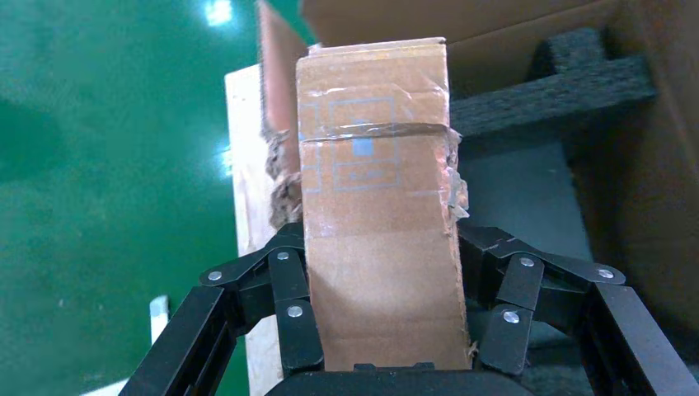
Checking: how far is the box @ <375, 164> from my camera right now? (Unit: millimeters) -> 122 mm
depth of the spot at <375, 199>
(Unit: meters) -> 0.122 m
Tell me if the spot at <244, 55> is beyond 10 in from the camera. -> yes
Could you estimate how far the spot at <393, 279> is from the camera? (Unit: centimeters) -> 12.1 cm
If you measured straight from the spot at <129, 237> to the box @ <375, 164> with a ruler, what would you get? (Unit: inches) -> 20.1 in
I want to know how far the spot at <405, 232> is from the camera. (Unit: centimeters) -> 12.1 cm
